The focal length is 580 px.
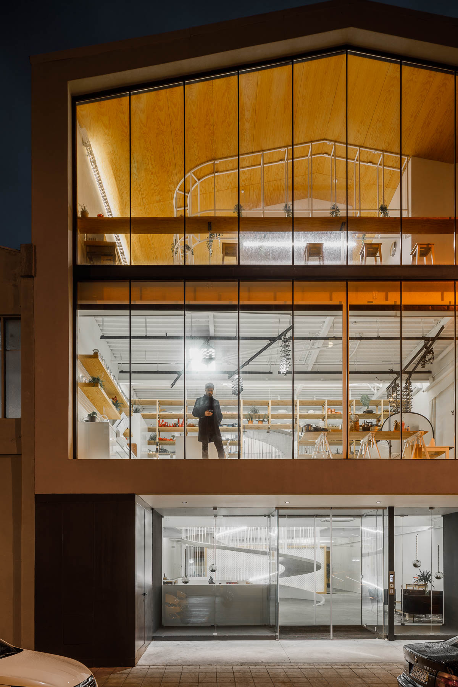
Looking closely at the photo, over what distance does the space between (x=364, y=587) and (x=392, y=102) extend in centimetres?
1129

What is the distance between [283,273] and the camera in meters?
12.1

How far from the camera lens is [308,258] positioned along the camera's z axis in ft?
40.4

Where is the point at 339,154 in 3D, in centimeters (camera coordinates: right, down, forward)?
(267, -456, 1398)

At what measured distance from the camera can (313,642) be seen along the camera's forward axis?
493 inches

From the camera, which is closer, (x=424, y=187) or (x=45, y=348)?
(x=45, y=348)

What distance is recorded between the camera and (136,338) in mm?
11977

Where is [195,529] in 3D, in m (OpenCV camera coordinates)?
(-0.83, 4.61, 14.36)

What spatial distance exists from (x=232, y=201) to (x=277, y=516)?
7335 mm

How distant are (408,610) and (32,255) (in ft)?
37.9

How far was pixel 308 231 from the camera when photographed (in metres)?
12.5

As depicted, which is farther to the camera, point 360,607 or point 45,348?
point 360,607

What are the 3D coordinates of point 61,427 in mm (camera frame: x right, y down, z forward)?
(-3228, 1623, 11156)

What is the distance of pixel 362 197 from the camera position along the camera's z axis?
1350cm

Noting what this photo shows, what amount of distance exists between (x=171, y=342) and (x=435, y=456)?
5885 millimetres

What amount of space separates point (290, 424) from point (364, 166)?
6649 millimetres

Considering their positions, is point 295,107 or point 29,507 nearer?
point 29,507

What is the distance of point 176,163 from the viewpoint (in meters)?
13.8

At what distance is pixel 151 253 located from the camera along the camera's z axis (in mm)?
12094

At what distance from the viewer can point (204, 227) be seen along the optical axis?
494 inches

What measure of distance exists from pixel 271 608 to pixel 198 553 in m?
2.14
